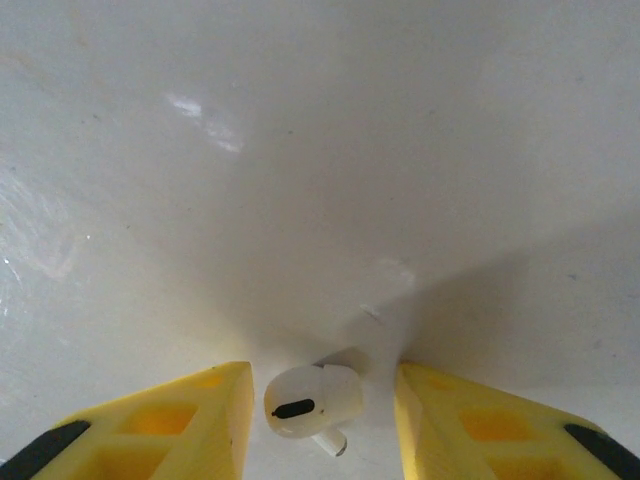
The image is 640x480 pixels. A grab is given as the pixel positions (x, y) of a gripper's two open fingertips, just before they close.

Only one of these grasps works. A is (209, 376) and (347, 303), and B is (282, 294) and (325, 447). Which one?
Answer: B

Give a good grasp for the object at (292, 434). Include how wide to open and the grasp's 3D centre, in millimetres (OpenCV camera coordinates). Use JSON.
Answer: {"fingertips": [[303, 299], [316, 444]], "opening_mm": 54, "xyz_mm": [-2, 34, 94]}

